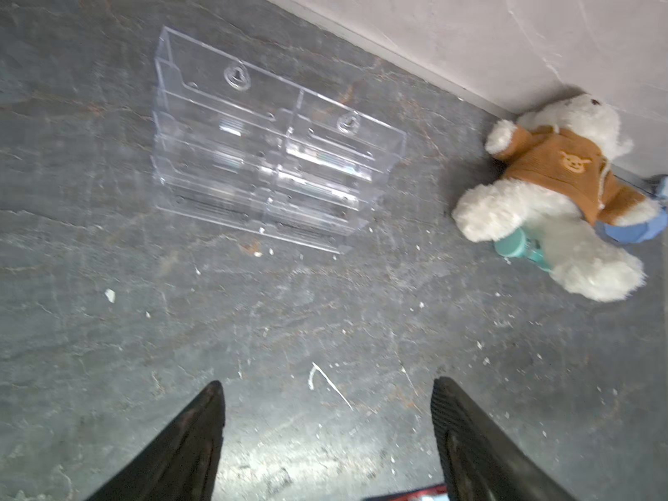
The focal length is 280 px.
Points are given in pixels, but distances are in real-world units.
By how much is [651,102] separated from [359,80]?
0.45 metres

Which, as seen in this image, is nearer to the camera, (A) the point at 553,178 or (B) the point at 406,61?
(A) the point at 553,178

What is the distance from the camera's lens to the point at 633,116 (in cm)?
45.1

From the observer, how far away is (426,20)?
342 mm

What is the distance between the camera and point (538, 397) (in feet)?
1.44

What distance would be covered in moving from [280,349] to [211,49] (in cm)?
30.4

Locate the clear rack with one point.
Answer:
(270, 146)

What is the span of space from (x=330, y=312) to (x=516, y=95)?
434 mm

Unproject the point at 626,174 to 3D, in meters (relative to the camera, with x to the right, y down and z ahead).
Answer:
(0.628, -0.152, 0.600)

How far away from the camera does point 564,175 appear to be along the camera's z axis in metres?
0.36

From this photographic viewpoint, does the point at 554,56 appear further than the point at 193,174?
Yes

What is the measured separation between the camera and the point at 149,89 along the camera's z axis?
26.4 cm

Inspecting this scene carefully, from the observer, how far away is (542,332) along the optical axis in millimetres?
449

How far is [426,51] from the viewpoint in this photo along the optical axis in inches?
15.16

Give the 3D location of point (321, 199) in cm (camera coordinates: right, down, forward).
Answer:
(-1.5, -5.6, 32.3)

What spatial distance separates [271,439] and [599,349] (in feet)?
1.87

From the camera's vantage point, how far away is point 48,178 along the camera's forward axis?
23.4cm

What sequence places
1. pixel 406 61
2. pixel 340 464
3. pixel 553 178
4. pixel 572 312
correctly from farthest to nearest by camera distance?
pixel 572 312
pixel 406 61
pixel 553 178
pixel 340 464
